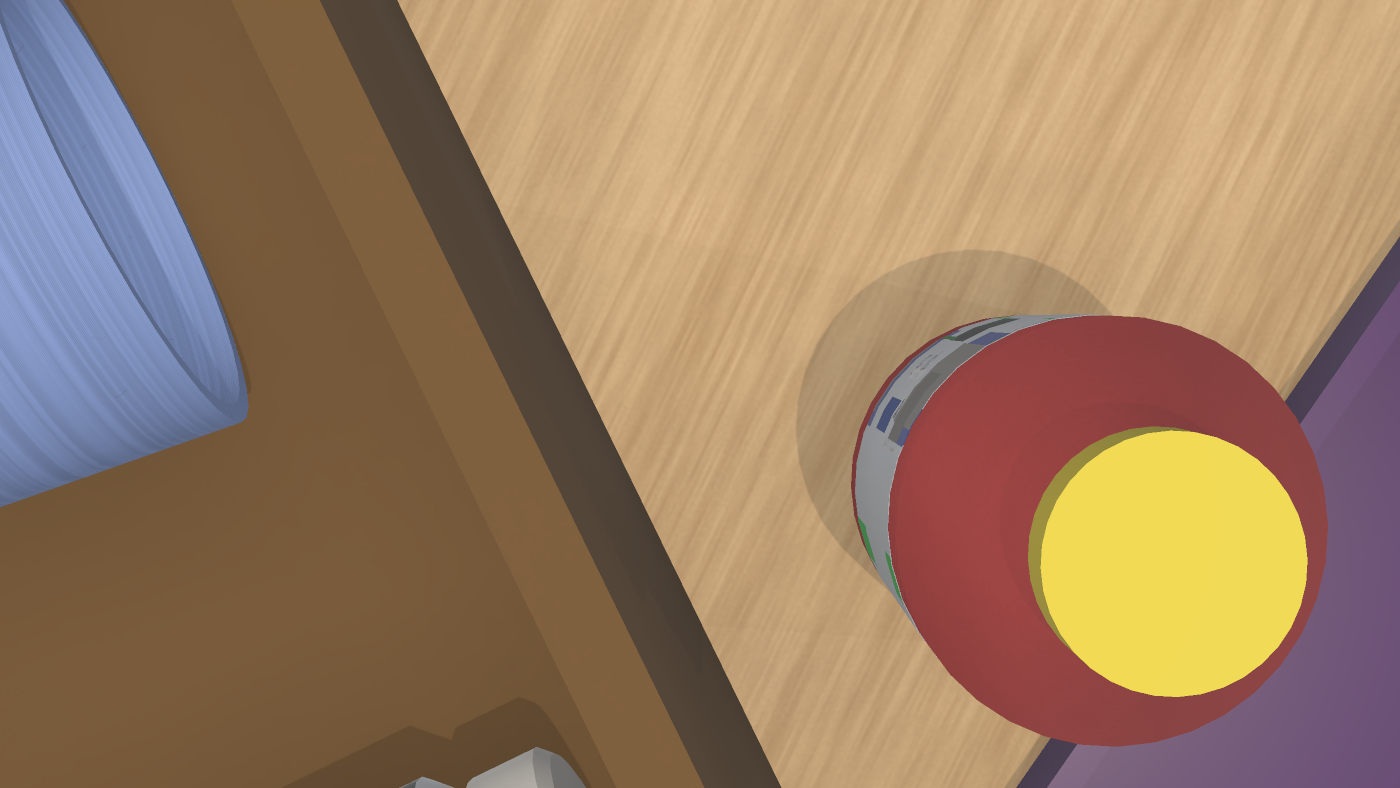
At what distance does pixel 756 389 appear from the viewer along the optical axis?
1.635ft

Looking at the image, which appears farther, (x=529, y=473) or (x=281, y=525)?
(x=281, y=525)

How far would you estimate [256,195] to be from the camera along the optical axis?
0.49 meters

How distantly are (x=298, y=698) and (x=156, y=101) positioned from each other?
0.10 metres

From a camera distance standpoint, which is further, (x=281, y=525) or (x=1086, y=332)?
(x=281, y=525)

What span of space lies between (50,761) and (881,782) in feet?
0.46

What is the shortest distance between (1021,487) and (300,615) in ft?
0.58

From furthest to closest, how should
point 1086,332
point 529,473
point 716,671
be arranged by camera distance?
point 716,671 → point 1086,332 → point 529,473

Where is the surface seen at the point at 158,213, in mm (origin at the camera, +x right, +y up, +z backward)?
(-90, 30, -491)

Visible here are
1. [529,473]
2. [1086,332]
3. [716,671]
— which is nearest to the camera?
[529,473]

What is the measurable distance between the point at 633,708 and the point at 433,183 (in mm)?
76

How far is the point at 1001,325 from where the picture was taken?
0.43 metres

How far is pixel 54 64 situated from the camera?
48.2 cm

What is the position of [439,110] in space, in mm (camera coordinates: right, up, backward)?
(-41, 44, -461)

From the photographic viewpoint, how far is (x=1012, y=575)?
1.173 ft

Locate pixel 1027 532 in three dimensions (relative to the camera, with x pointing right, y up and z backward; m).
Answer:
(0.039, -0.017, -0.354)

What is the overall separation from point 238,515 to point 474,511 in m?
0.04

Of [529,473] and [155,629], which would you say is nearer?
[529,473]

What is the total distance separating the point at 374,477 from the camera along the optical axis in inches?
19.52

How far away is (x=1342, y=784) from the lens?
19.57 inches

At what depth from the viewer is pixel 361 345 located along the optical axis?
495mm

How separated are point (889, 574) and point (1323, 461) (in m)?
0.11

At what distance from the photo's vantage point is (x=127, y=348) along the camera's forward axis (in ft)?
1.38
